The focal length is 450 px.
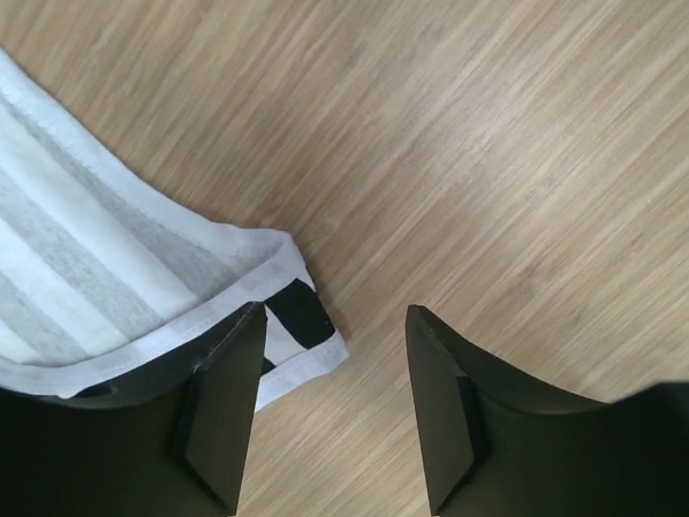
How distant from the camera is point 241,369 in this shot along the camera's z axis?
0.117 m

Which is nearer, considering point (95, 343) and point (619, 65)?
point (619, 65)

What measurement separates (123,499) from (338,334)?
13.2cm

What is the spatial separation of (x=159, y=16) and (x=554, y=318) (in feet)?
0.631

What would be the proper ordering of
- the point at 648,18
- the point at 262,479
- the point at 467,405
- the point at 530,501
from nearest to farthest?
the point at 530,501, the point at 467,405, the point at 648,18, the point at 262,479

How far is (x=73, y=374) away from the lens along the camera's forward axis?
202mm

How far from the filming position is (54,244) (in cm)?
18.6

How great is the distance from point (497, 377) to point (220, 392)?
0.059 metres

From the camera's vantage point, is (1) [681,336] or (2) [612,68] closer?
(2) [612,68]

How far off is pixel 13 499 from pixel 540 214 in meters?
0.176

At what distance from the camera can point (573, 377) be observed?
19.5cm

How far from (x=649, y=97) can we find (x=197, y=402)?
17.9 centimetres

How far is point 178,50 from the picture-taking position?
0.538 feet

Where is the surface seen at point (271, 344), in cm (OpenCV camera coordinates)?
(-3.1, 3.6, 18.8)

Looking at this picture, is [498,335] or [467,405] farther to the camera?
[498,335]

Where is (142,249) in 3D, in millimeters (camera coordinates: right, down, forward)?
(-83, -4, 185)

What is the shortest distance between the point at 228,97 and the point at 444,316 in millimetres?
121

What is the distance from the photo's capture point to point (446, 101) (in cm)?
16.6

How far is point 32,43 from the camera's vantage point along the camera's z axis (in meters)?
0.166

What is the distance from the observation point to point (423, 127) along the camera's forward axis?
16.9 cm

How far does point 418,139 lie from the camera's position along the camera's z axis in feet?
0.557

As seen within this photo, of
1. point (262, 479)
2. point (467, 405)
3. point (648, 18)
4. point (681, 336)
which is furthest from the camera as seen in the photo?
point (262, 479)

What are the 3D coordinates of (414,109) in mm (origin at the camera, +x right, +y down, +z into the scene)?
(26, -55, 167)
